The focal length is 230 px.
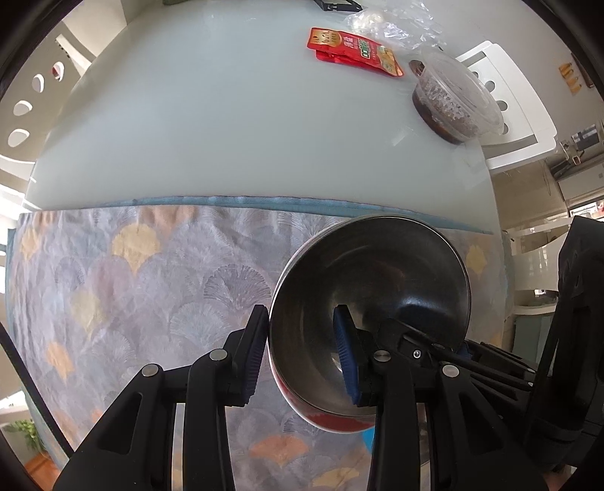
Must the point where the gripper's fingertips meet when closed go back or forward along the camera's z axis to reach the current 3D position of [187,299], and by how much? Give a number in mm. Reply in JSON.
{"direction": "forward", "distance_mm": 44}

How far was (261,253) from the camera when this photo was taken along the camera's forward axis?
0.626 ft

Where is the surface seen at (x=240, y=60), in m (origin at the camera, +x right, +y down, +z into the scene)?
(-0.080, -0.258, 0.228)

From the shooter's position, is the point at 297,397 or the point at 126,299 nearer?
the point at 297,397

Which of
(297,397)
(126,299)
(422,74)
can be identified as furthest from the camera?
(422,74)

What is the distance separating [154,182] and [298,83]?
0.207m

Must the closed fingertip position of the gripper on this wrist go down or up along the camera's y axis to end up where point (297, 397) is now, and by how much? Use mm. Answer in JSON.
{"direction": "down", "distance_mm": 45}

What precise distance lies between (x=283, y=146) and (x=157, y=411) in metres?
0.230

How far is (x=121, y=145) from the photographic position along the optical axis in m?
0.180

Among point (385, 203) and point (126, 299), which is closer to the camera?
point (126, 299)

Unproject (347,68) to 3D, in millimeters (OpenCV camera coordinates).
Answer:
(72, -273, 263)

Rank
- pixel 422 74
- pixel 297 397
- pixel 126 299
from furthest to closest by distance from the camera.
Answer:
1. pixel 422 74
2. pixel 126 299
3. pixel 297 397

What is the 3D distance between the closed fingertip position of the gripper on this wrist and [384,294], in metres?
0.061

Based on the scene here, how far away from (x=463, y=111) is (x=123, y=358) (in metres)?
0.467

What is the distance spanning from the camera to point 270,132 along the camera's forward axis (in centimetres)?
21.7

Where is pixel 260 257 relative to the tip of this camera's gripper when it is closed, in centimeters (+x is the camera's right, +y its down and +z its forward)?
(-3.2, -3.0, 6.0)

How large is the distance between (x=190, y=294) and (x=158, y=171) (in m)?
0.122

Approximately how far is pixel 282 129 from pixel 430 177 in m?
0.191

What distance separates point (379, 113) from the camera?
0.255 metres

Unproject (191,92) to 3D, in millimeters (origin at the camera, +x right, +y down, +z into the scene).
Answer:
(-128, -188, 206)

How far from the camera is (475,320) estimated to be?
0.227 meters

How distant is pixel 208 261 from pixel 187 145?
0.120 metres

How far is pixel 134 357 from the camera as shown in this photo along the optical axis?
156 millimetres

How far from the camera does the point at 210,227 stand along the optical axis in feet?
0.608

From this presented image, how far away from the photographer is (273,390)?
178mm

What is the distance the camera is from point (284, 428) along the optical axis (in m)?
0.174
